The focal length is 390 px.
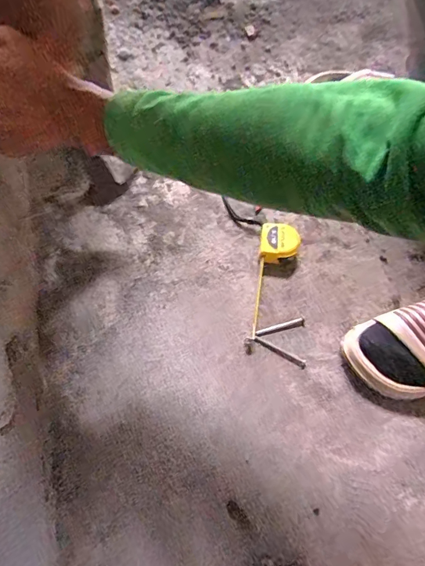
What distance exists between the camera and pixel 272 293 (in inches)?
22.27

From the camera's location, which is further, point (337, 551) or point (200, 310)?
point (200, 310)

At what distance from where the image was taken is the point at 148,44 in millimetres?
768

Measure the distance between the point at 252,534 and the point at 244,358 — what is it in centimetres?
20.5

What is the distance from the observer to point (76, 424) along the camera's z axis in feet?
1.453

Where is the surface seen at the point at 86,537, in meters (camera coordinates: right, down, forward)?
(-0.140, 0.285, 0.391)

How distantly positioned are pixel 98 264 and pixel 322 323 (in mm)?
321

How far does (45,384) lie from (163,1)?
76.9cm

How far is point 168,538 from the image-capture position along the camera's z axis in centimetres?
40.8

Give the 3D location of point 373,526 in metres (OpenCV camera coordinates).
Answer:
(0.183, 0.283, 0.443)

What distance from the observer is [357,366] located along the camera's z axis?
515 millimetres

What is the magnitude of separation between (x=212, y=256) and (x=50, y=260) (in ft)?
0.763

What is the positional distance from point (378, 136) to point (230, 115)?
0.100 metres

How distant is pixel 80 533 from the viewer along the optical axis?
15.41 inches

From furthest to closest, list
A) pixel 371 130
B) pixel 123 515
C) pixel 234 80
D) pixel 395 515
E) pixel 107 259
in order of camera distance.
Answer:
pixel 234 80
pixel 107 259
pixel 395 515
pixel 123 515
pixel 371 130

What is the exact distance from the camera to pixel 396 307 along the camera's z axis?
1.791 ft

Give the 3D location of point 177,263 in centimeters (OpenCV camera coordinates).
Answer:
(-5.3, -2.4, 56.8)

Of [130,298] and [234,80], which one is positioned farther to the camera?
[234,80]

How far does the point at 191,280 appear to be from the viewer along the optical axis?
559 millimetres

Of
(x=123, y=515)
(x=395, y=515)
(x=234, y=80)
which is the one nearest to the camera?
(x=123, y=515)

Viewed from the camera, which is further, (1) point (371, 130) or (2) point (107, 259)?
(2) point (107, 259)

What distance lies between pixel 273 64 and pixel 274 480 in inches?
27.67

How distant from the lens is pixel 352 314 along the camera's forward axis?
549mm
